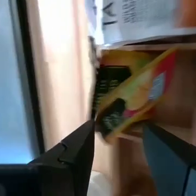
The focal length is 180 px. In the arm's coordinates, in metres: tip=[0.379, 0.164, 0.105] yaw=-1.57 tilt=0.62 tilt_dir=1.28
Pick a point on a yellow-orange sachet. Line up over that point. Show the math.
Yellow-orange sachet: pixel (134, 98)
Spot straight below the gripper: (138, 120)
Gap right in the image ≈ -0.001 m
Gap up in the image ≈ 0.017 m
Image right, in the arm's axes = (cos(yaw), sin(yaw)) = (cos(-1.57), sin(-1.57)) = (0.001, -1.000)
Image up, in the arm's axes = (-sin(yaw), cos(yaw)) = (1.000, 0.001)
Move = gap right * image right + gap up * image up = -0.001 * (0.001, -1.000) + 0.017 * (1.000, 0.001) = (0.017, 0.001) m
Goal = tip + move = (0.379, 0.164) + (0.017, 0.001) = (0.396, 0.165) m
Distance to move = sqrt(0.017^2 + 0.001^2) = 0.017 m
Lined up before moving (within 0.02 m)? 0.017 < 0.02, so yes
